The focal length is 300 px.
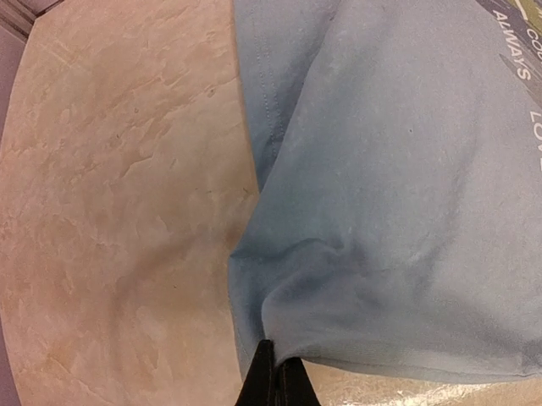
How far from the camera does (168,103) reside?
190mm

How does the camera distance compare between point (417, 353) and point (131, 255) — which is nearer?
point (417, 353)

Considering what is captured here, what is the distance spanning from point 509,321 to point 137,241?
0.780 feet

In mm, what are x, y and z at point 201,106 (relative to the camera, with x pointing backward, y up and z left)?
(-184, 63, 46)

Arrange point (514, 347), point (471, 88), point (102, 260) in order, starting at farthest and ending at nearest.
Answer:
point (102, 260) > point (471, 88) > point (514, 347)

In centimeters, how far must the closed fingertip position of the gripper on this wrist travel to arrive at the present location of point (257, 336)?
6.5

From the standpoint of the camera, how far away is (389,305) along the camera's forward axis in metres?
0.144

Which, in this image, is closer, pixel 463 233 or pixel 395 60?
pixel 463 233

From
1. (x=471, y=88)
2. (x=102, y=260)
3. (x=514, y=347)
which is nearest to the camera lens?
(x=514, y=347)

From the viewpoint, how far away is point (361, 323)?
0.143 m

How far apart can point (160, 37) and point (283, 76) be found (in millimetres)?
112

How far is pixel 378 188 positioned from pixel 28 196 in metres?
0.279

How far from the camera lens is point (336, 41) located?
6.79 inches

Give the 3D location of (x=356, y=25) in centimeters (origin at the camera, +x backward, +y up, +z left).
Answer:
(-17.3, 12.0, -5.7)

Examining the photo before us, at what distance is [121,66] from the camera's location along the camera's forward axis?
20.5 centimetres

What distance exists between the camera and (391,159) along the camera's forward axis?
16.0 centimetres

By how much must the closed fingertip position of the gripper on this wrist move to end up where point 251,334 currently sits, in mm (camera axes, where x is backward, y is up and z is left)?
(-62, -22, 13)

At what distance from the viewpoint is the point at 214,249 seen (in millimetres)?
168

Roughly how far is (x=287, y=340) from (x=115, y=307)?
116mm

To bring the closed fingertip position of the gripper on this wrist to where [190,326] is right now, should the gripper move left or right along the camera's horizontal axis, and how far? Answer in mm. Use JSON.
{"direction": "left", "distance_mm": 50}

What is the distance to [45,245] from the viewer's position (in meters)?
0.193

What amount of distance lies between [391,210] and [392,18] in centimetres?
13.8

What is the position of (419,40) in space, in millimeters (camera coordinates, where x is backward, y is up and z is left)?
(-167, 112, -101)

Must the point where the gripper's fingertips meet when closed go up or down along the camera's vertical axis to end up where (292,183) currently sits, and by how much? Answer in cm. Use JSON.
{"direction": "up", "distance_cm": 6.2}

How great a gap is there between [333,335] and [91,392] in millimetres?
190

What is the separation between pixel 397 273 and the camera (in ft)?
0.485
